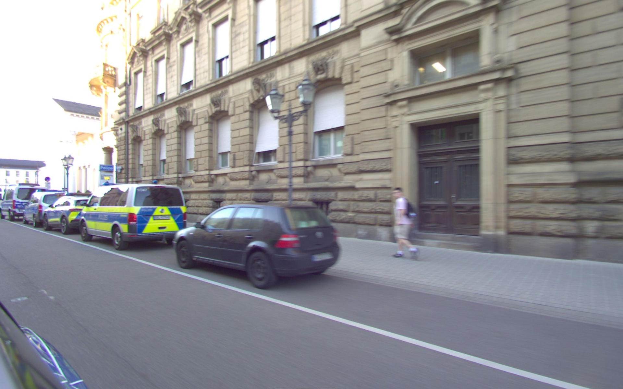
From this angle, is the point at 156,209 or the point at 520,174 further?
the point at 156,209

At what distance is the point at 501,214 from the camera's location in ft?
27.2

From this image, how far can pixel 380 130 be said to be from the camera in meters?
10.7

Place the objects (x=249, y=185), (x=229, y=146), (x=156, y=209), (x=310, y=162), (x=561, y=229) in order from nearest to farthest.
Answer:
(x=561, y=229) → (x=156, y=209) → (x=310, y=162) → (x=249, y=185) → (x=229, y=146)

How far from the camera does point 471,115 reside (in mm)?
9040

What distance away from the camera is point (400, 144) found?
394 inches

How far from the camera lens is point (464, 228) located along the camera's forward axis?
9.47m

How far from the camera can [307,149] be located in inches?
524

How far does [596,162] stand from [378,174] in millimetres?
5389

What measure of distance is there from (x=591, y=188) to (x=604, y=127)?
1365mm

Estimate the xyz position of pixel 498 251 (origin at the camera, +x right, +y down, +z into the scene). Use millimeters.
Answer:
(4883, 1448, 8246)

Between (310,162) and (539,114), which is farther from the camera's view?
(310,162)

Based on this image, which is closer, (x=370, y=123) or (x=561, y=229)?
(x=561, y=229)

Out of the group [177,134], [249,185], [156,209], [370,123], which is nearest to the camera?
[156,209]

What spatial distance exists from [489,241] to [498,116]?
3144mm

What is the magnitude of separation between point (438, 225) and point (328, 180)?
14.5ft

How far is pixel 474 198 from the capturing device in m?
9.45

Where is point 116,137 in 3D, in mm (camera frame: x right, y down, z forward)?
(-16576, -4772, 28295)

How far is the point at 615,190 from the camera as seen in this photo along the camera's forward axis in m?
7.11

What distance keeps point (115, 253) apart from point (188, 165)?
12.2m

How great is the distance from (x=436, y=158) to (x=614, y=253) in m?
4.62

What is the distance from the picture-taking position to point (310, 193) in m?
12.8

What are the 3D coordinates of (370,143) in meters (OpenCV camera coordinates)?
(2.16, -1.63, 10.91)
